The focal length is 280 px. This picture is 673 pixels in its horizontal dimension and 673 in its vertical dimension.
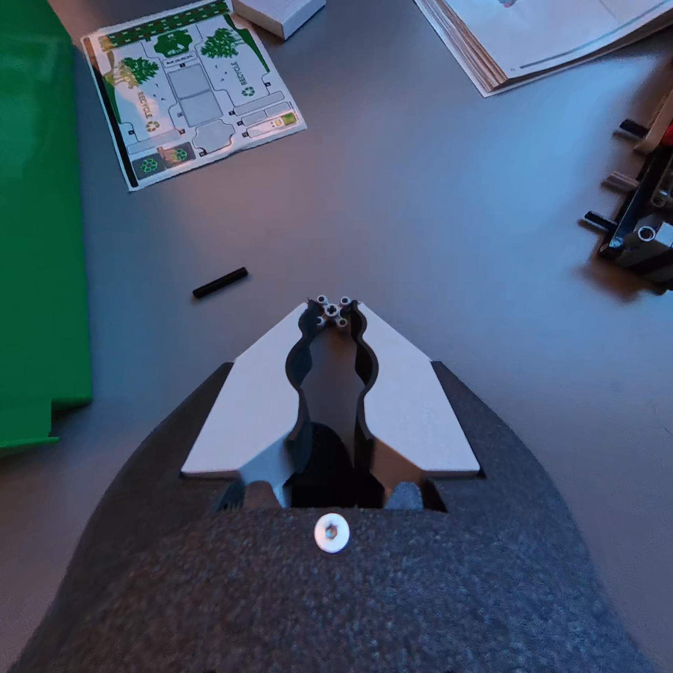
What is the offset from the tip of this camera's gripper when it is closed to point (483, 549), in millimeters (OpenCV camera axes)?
(25, 50, -105)

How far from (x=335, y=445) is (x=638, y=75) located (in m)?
0.311

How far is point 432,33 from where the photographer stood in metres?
0.202

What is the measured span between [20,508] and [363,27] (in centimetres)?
35.5

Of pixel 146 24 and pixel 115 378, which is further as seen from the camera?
pixel 146 24

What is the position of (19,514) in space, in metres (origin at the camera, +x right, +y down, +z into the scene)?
(-0.148, 0.083, 0.132)

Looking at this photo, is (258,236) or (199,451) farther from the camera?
(258,236)

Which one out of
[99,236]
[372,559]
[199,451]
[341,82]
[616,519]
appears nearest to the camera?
[372,559]

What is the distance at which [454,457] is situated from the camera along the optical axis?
0.066 meters

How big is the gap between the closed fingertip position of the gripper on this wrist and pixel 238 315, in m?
0.054

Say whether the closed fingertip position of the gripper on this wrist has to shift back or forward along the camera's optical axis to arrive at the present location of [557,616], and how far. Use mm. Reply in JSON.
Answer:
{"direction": "back", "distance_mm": 112}

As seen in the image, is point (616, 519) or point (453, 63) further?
point (453, 63)

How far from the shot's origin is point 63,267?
0.143 m

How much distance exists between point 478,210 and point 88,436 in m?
0.243

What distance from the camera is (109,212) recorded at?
171 millimetres

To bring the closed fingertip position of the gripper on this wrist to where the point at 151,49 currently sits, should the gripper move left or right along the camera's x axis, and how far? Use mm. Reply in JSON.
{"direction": "left", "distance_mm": 133}

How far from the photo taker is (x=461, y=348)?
148 millimetres

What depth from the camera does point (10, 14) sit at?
14.7cm

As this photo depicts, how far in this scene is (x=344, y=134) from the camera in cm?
18.2

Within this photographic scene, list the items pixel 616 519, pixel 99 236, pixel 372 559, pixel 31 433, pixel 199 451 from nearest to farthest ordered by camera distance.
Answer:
1. pixel 372 559
2. pixel 199 451
3. pixel 31 433
4. pixel 616 519
5. pixel 99 236

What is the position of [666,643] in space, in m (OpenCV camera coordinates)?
(0.136, 0.127, 0.117)

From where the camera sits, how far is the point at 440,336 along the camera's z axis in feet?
0.490

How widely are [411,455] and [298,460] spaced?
0.093 ft

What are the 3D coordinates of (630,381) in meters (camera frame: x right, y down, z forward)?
(0.148, 0.023, 0.142)

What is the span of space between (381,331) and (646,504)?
0.486 feet

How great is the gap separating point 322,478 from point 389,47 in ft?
0.929

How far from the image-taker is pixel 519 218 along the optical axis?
6.52 inches
